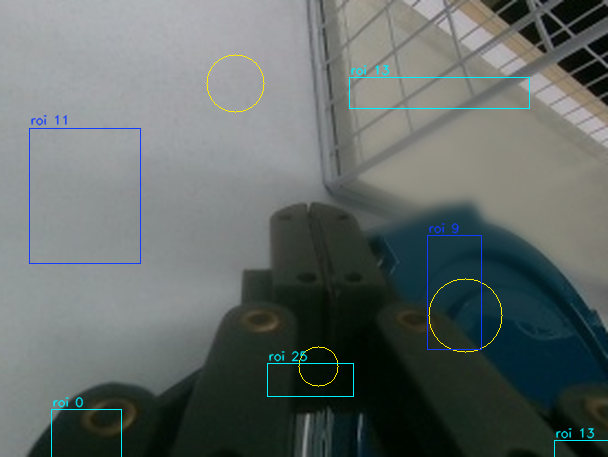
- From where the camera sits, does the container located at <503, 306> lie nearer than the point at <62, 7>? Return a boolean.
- True
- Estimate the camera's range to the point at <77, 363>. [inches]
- 5.0 inches.
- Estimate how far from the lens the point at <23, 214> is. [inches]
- 5.1 inches.
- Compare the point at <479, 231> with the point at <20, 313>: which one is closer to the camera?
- The point at <20, 313>.
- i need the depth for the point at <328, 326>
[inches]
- 3.2 inches.
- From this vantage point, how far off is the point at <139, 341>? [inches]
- 5.5 inches.
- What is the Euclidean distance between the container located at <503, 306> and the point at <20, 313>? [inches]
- 5.1 inches.
